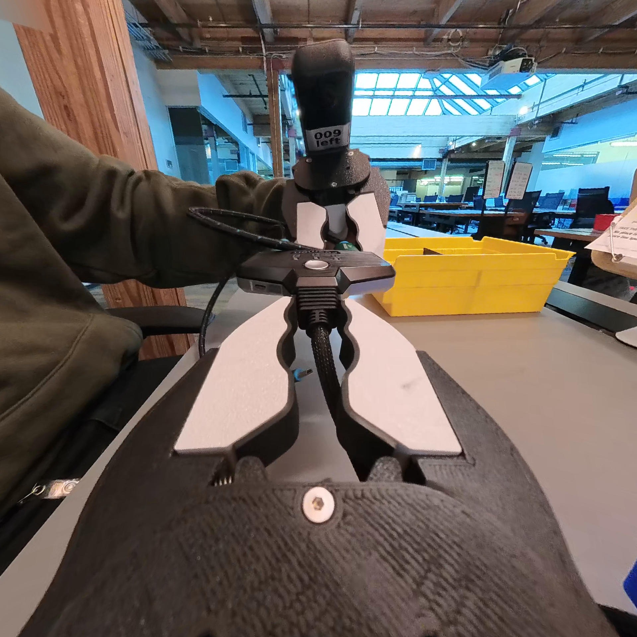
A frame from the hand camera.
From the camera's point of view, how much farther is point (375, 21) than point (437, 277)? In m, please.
Approximately 3.64 m
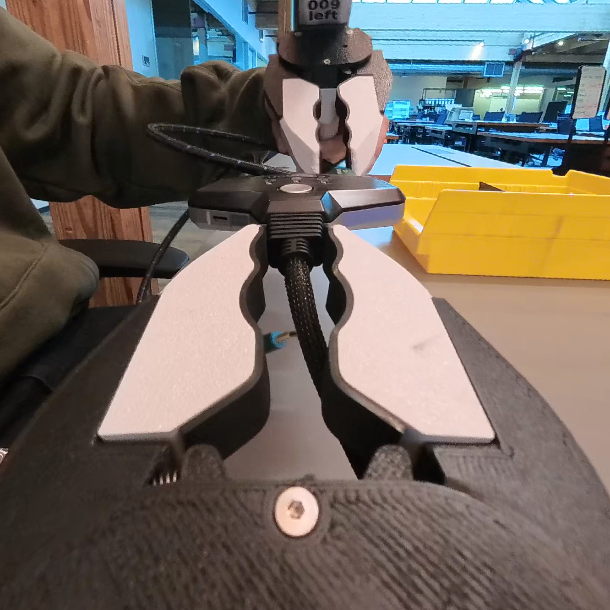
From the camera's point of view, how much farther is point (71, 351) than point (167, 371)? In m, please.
Approximately 0.24 m
